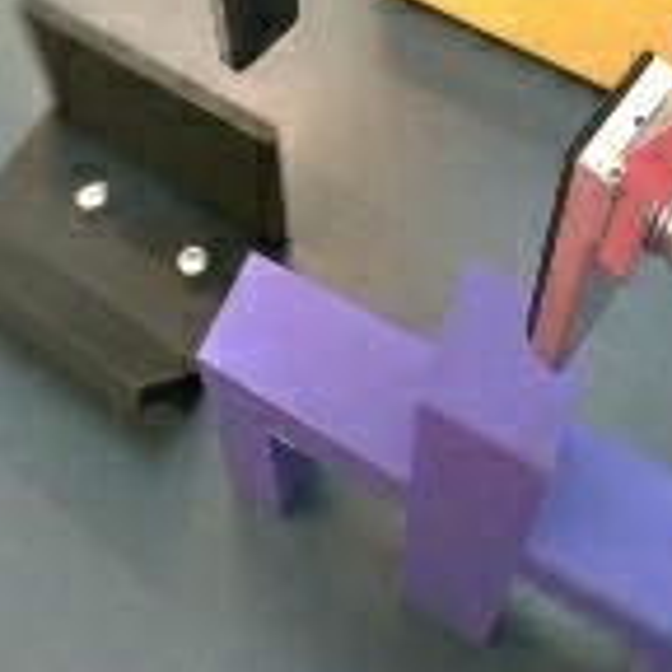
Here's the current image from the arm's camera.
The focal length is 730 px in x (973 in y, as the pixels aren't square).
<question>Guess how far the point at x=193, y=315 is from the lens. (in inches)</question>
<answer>10.9 in from the camera.</answer>
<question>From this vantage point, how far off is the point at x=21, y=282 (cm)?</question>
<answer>Approximately 26.0 cm.</answer>
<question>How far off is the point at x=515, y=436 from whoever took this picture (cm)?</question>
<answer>Depth: 15.0 cm.</answer>
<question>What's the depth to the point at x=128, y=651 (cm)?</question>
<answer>Looks like 23.5 cm.</answer>
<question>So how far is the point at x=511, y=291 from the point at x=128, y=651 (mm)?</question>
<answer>About 152 mm, straight-line.</answer>
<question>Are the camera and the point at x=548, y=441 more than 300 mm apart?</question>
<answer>No</answer>
